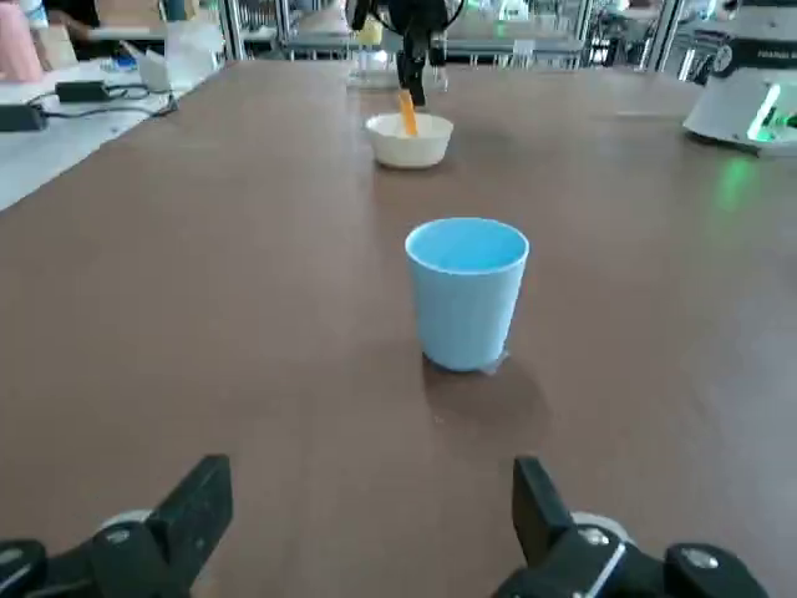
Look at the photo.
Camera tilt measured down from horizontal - 35°
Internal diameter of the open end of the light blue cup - 6.8 centimetres
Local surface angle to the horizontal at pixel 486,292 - 88°
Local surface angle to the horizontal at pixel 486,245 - 73°
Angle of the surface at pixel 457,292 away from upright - 2°
